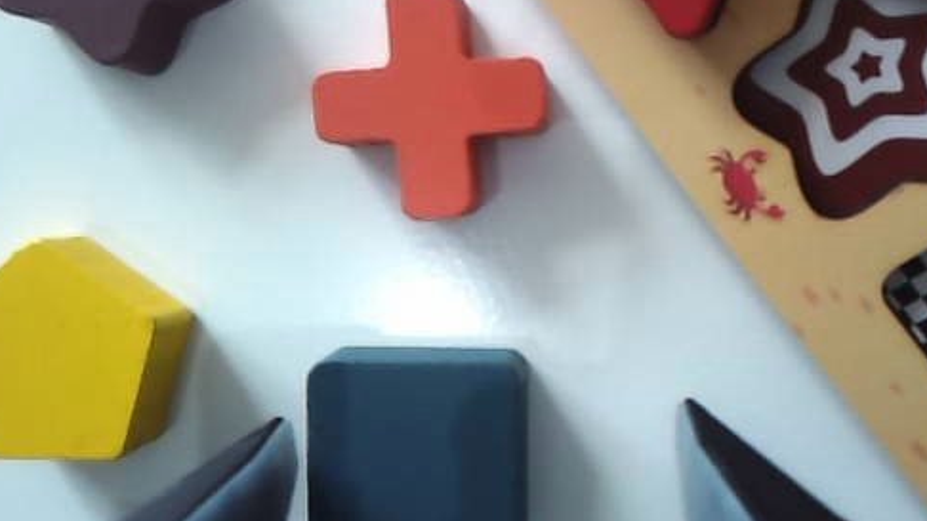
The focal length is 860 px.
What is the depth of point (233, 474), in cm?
10.1
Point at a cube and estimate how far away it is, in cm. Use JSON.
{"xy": [418, 460], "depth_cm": 14.0}
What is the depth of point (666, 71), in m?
0.134
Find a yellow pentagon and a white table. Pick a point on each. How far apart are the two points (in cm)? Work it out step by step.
Yellow pentagon: at (63, 346), depth ~ 14.3 cm
White table: at (542, 304), depth ~ 14.9 cm
Difference in the image plane ~ 7.9 cm
Depth difference = 14.9 - 14.3 = 0.6 cm
Straight-line distance = sqrt(difference in the image plane**2 + depth difference**2) = sqrt(7.9**2 + 0.6**2) = 7.9 cm
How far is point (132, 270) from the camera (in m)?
0.154
